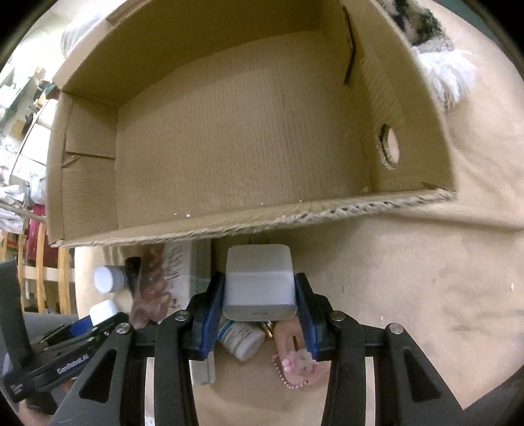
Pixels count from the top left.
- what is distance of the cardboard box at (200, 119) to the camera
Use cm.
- about 17.2 centimeters
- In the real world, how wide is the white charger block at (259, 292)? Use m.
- about 0.039 meters
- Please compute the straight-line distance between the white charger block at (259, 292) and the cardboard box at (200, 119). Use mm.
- about 166 millimeters
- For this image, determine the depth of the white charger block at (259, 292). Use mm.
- about 105 millimeters
